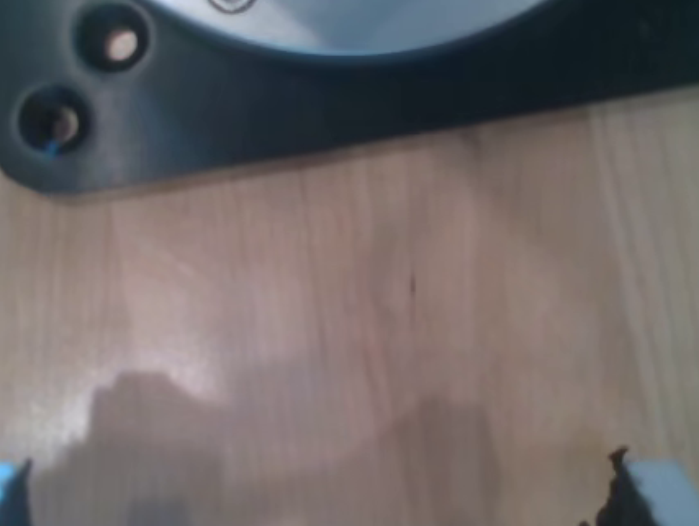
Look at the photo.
the spot at pixel (416,326) depth	17.4 centimetres
lens-to-spot at pixel (411,439) distance	17.4 centimetres
3D dist the spot at pixel (139,84) to the spot at pixel (531,4)	6.7 centimetres
deeper object, the spot at pixel (531,4) vs the spot at pixel (277,179)	the spot at pixel (277,179)
the spot at pixel (374,54) z distance from camera	15.1 centimetres
the spot at pixel (99,272) distance to camera	17.4 centimetres
depth of the spot at pixel (139,84)	17.0 centimetres
the spot at pixel (99,272) / the spot at pixel (374,54) distance	6.3 centimetres
